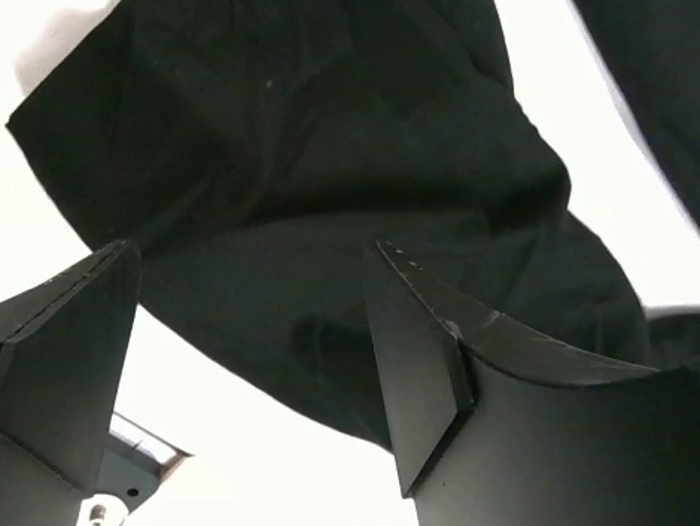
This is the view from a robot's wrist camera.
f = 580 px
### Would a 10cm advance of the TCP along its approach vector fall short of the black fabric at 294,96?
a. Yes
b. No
b

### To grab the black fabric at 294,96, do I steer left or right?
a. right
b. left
a

